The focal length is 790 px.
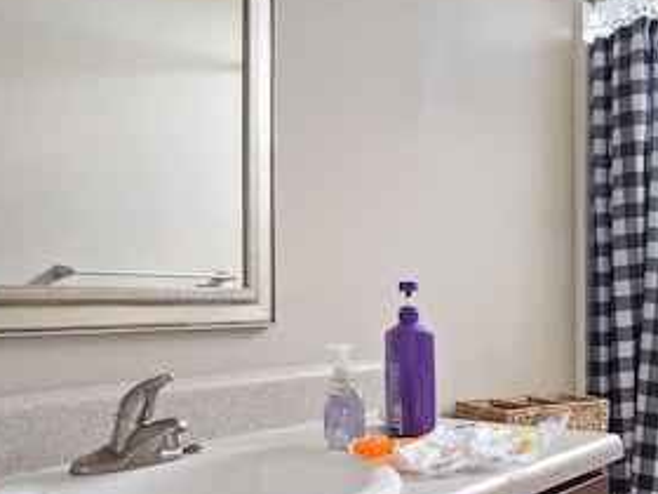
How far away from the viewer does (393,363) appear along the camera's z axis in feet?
4.29

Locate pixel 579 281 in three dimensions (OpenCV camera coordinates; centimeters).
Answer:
(73, 10, 221)

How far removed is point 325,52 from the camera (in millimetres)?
1555

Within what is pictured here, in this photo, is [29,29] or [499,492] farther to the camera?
[29,29]

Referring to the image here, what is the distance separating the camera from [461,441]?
1141mm

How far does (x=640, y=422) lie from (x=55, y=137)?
1563 millimetres

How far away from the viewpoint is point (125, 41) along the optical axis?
131 centimetres

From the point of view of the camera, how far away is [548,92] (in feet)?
7.13

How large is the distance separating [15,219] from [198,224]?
0.91 feet

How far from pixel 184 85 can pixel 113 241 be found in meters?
0.28

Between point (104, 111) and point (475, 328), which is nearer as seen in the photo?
point (104, 111)

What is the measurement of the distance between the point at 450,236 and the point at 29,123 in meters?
0.91

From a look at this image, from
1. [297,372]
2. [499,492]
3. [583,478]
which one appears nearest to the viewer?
[499,492]

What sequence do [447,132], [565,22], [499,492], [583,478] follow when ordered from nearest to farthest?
1. [499,492]
2. [583,478]
3. [447,132]
4. [565,22]

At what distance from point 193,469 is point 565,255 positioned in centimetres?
141

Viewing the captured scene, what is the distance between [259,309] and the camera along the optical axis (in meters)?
1.41

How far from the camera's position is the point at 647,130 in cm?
208

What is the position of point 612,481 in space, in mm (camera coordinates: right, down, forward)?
(776, 645, 2032)

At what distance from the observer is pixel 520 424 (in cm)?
160

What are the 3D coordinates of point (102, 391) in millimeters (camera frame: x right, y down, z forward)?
(-305, 204, 1172)

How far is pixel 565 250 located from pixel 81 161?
4.62 ft

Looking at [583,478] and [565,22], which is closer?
[583,478]

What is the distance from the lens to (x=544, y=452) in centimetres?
113
